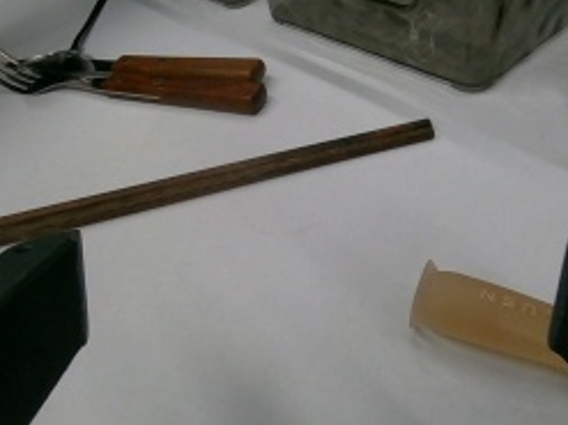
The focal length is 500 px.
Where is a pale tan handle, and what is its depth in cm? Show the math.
Location: (474, 311)
Edge pixels: (489, 350), (507, 290)
Span in pixels = √((507 - 489)² + (350 - 290)²) = 63 px
True span ≈ 1.7 cm
Depth = focal length · true span / span in pixels = 500 · 1.7 / 63 = 13.5 cm
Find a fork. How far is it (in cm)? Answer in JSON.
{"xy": [180, 90], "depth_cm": 25.8}
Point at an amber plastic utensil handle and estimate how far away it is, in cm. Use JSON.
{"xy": [221, 95], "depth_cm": 24.5}
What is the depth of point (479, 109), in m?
0.213
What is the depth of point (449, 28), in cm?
21.2
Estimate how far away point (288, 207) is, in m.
0.196
